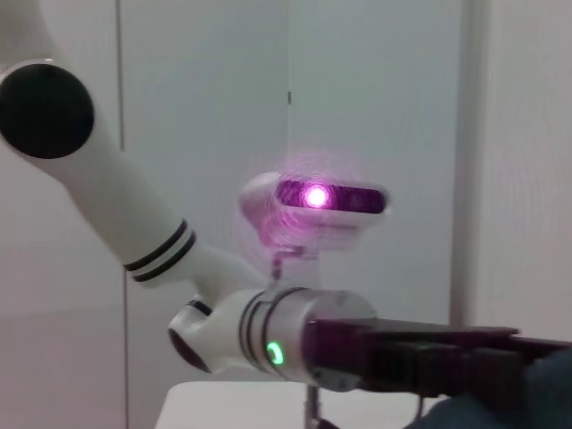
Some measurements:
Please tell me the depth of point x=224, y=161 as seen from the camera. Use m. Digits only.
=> 1.117
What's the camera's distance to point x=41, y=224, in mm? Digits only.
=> 1122
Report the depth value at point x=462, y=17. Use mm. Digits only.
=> 1072
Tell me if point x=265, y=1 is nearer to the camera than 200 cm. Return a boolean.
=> true
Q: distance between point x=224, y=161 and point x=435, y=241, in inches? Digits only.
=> 15.9
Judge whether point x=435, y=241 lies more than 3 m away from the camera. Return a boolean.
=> false
